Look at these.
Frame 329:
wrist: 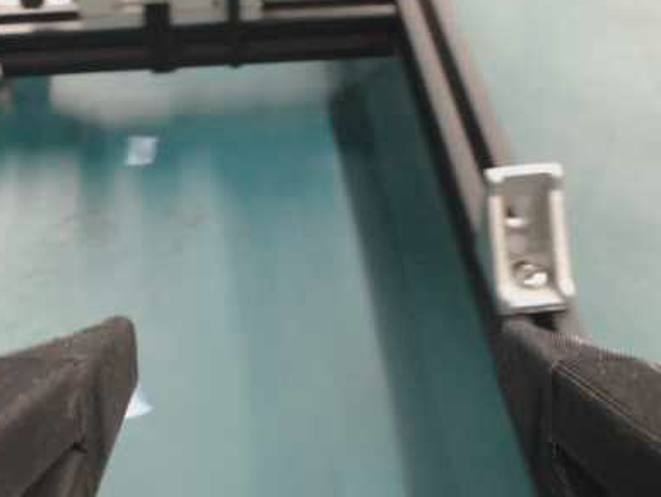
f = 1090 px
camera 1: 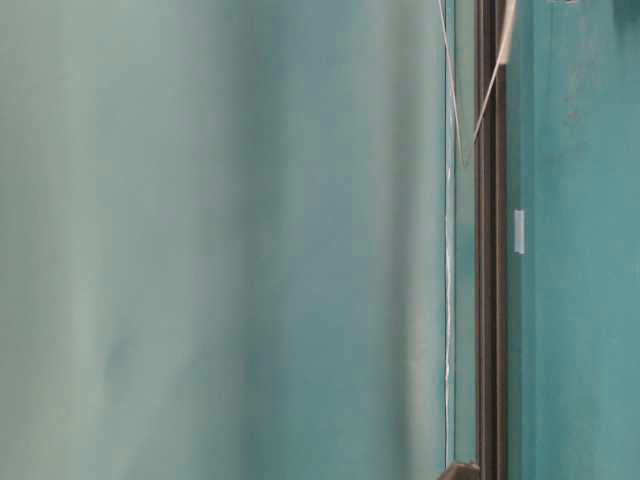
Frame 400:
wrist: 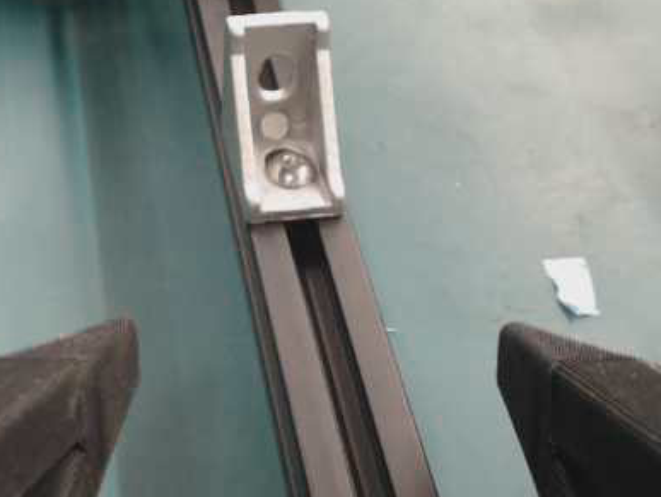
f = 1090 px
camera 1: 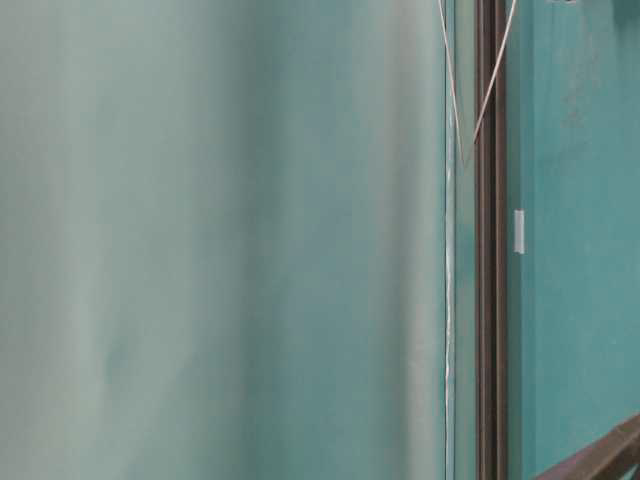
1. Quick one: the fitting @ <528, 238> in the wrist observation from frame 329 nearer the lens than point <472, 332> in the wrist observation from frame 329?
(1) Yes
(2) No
(1) Yes
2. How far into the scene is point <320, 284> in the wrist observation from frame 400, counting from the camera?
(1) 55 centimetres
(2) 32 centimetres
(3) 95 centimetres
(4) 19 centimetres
(4) 19 centimetres
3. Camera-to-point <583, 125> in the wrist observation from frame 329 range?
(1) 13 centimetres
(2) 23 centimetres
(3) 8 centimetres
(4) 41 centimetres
(4) 41 centimetres
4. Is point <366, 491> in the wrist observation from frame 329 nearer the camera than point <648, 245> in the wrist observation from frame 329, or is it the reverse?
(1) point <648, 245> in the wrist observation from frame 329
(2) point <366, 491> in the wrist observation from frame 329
(2) point <366, 491> in the wrist observation from frame 329
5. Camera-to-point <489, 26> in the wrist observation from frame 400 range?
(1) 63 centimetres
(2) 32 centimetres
(2) 32 centimetres
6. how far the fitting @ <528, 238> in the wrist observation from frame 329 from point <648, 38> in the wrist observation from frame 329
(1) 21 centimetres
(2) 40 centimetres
(1) 21 centimetres
